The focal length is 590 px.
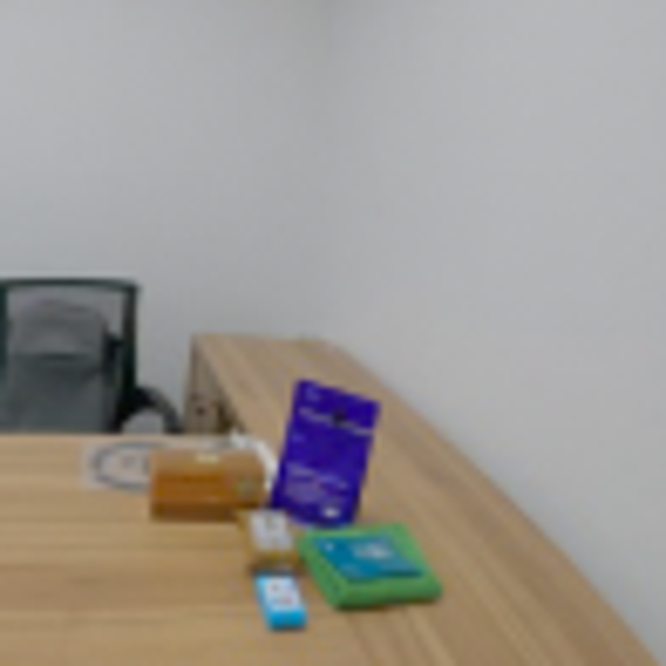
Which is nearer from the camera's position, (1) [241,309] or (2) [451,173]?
(2) [451,173]

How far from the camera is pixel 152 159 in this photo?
1.881 metres

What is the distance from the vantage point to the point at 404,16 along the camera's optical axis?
1.517 m

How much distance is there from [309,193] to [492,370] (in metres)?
1.138

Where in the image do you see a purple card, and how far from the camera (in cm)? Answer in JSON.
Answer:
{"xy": [329, 438], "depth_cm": 80.2}

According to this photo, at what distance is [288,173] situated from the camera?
6.786 ft

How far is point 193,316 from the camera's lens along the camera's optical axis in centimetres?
204.4

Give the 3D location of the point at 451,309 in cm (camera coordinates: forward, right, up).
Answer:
(135.8, 27.6, 6.5)

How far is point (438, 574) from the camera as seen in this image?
758mm

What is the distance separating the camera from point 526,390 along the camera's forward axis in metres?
1.103

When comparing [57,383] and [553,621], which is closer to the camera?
[553,621]

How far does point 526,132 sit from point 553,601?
2.810 feet

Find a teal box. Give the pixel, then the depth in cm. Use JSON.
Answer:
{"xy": [383, 574], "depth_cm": 67.9}

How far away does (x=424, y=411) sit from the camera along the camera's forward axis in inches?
56.46

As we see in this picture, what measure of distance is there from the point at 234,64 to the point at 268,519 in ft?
5.526

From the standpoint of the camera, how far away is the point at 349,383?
1545 millimetres

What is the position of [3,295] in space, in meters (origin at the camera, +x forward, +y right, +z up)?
(1.506, -0.910, 0.147)

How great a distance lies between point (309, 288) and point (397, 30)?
1012 mm

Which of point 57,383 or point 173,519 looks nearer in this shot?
point 173,519
